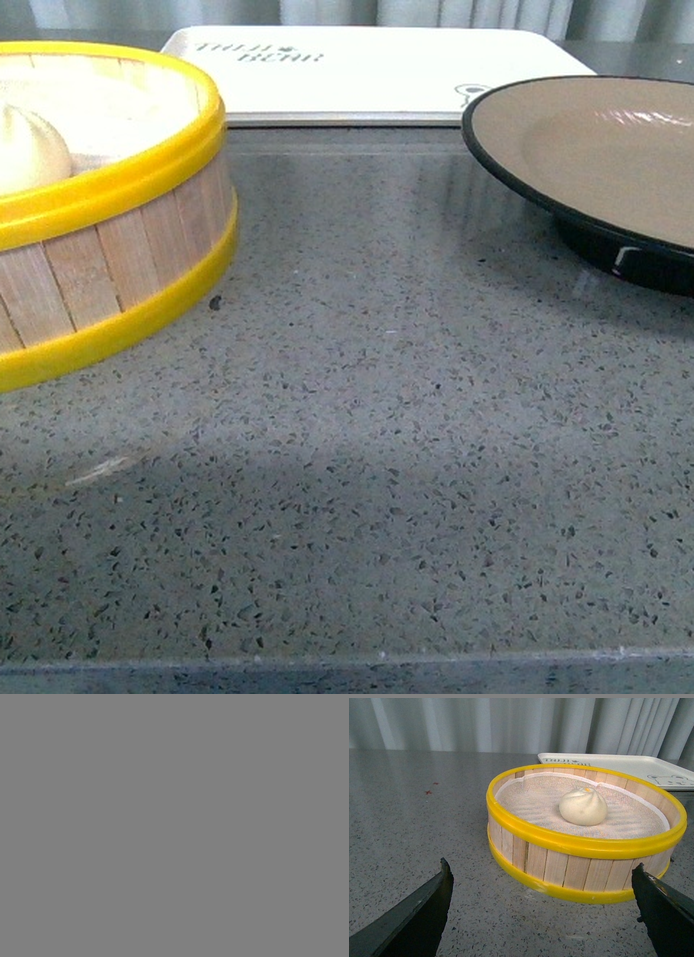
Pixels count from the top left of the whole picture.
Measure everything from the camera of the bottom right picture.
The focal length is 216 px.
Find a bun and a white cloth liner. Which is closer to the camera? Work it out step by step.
Bun: at (583, 806), depth ≈ 24.9 cm
White cloth liner: at (532, 803), depth ≈ 30.5 cm
Comparison: 24.9 < 30.5
Closer: bun
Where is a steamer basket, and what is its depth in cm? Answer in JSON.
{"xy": [527, 854], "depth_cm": 19.2}
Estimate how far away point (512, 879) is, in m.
0.218
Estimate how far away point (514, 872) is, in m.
0.214
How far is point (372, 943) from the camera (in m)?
0.058
